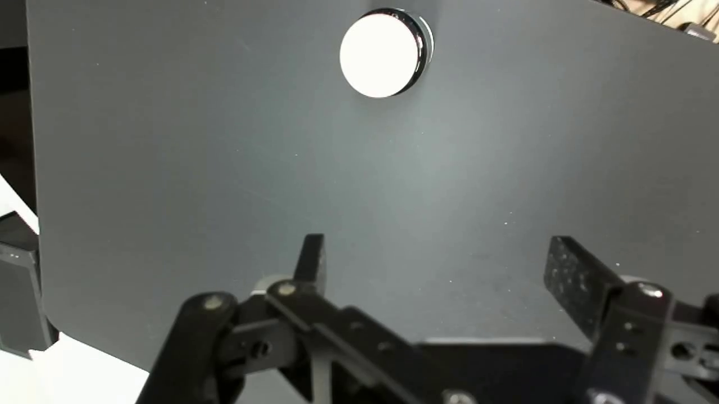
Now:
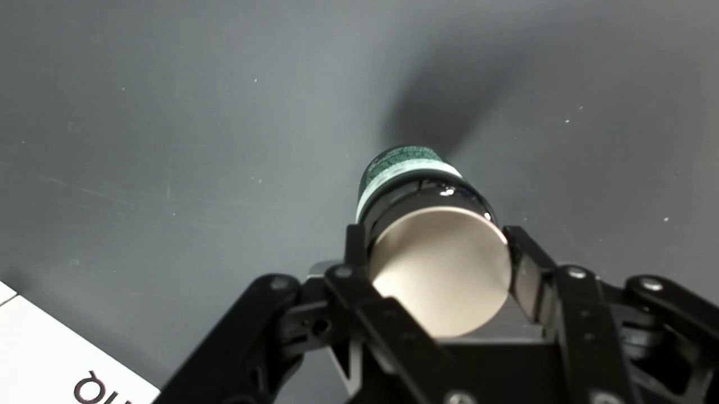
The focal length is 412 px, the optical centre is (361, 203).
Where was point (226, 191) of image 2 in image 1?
hidden
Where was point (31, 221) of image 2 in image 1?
hidden
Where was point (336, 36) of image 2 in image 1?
[338, 217]
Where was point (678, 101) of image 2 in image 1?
[581, 186]
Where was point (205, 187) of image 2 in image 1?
hidden
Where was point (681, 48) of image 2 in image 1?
[563, 155]
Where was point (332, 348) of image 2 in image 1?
on the gripper
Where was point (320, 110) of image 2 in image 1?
[346, 259]
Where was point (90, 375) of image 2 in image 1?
out of view
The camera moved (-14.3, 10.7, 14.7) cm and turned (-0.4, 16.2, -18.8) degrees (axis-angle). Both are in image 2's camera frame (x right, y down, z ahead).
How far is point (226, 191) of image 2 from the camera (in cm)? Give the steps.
Match in image 1: hidden, so can't triangulate
Estimated depth ≈ 36.0 cm
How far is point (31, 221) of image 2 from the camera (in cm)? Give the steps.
Match in image 1: hidden, so can't triangulate
Estimated depth ≈ 39.0 cm
